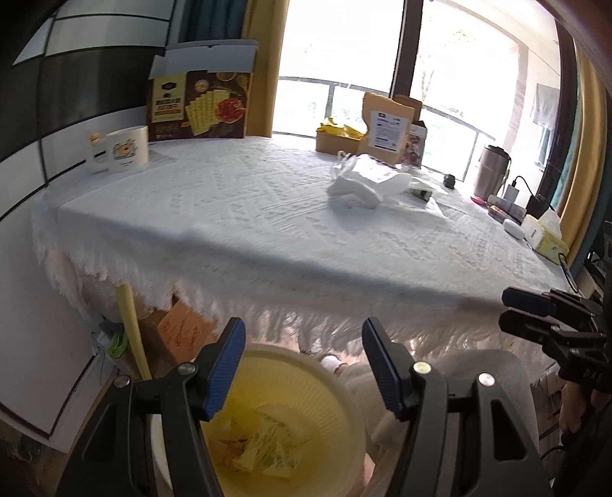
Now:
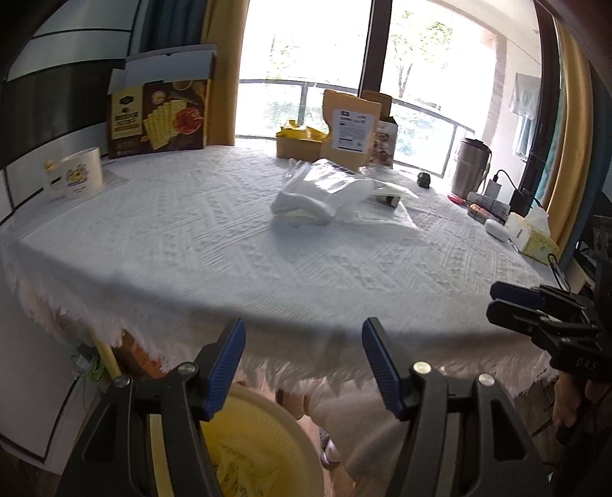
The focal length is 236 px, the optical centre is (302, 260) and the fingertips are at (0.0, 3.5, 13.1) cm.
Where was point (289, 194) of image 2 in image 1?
[346, 178]
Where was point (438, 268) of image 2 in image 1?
[466, 251]
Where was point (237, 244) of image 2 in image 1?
[303, 216]
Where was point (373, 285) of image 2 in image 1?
[418, 256]
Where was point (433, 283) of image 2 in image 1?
[463, 261]
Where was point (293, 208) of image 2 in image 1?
[347, 192]
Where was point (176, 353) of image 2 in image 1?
[239, 311]
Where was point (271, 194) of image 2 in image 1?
[321, 180]
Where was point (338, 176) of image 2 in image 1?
[383, 169]
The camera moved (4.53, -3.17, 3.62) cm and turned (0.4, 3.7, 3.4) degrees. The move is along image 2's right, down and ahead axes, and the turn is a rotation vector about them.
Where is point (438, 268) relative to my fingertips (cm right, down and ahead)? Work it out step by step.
Match in image 1: (466, 251)
Lens distortion: too large to triangulate
Depth by eye ≈ 23.3 cm
Right of the camera ≈ 15.4 cm
Down from the camera ≈ 0.9 cm
Offset = (right, down, depth) - fingertips = (15.4, 0.9, 23.3) - (0.0, 3.5, 13.1) = (15.4, -2.6, 10.2) cm
Between the fingers? no
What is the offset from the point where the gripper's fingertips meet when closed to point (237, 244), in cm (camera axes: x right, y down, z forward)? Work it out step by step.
Match in image 1: (303, 216)
Lens distortion: small
Corrected for the turn = (303, 216) rotated by (-0.4, -3.7, -3.4) degrees = (285, 218)
Shift in x = 285 - 237 = 48 px
Pixels from centre = 285 - 302 = -17 px
Depth = (focal length · move right - pixels from centre · move ahead) / shift = (236 · 4.53 - (-17) · 3.62) / 48 = (1069.08 - (-61.54)) / 48 = 1130.62 / 48 = 23.6 cm
Right of the camera ≈ -6.7 cm
Down from the camera ≈ -1.7 cm
Offset = (right, down, depth) - fingertips = (-6.7, -1.7, 23.6) - (0.0, 3.5, 13.1) = (-6.7, -5.2, 10.5) cm
Between the fingers? no
